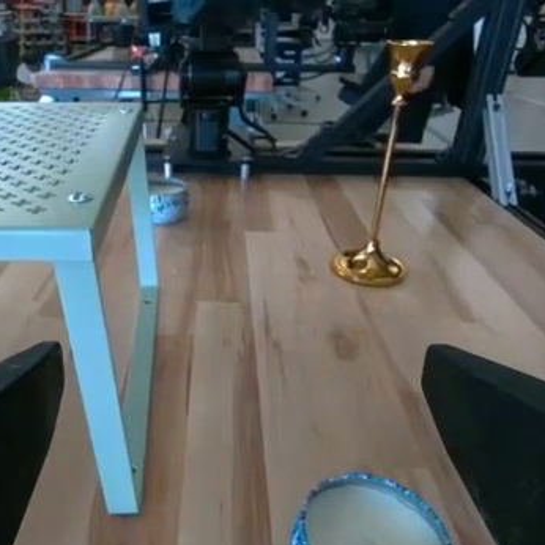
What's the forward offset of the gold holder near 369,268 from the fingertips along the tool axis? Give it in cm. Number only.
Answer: 34.2
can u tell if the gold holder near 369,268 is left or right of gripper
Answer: right
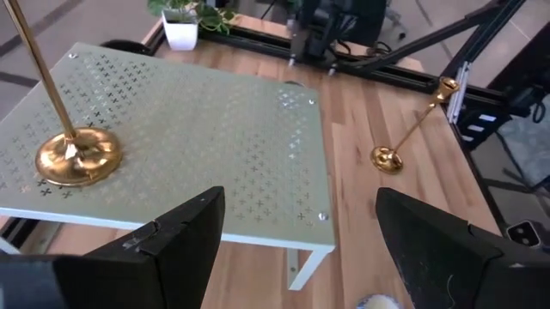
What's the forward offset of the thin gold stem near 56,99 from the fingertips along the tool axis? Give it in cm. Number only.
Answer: 10.6
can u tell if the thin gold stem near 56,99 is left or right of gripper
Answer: left
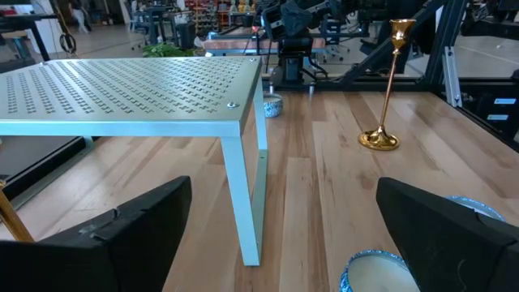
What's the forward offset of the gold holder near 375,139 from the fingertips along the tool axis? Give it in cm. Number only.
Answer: 33.1
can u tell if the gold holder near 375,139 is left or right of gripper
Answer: right
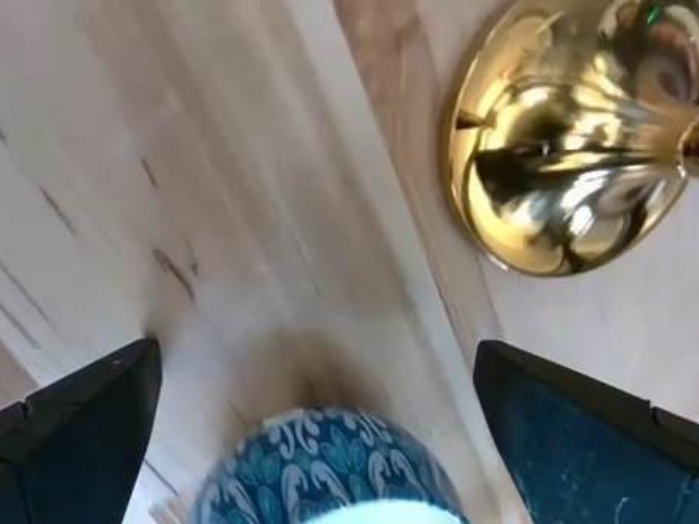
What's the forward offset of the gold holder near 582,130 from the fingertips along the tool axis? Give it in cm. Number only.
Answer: 0.7
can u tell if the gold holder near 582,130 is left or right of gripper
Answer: right
